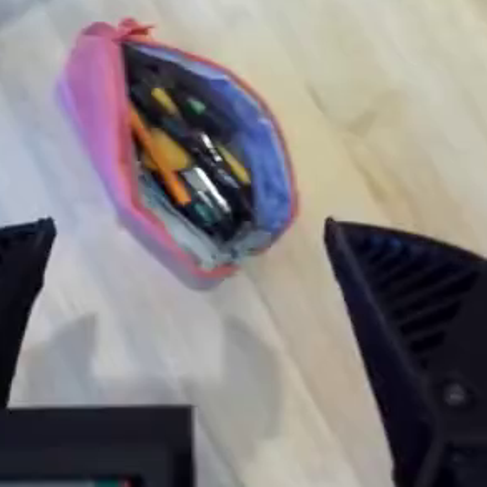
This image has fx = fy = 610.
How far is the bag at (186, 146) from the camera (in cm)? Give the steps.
Physical size ≈ 20.0 cm
Opposite edges: (122, 24), (244, 256)
Size in pixels = √((244 - 122)² + (256 - 24)²) = 262 px
Distance = focal length × physical size / size in pixels = 610 × 20.0 / 262 = 46.6 cm
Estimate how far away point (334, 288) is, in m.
0.518
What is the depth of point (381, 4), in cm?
58.5
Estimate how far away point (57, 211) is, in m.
0.496
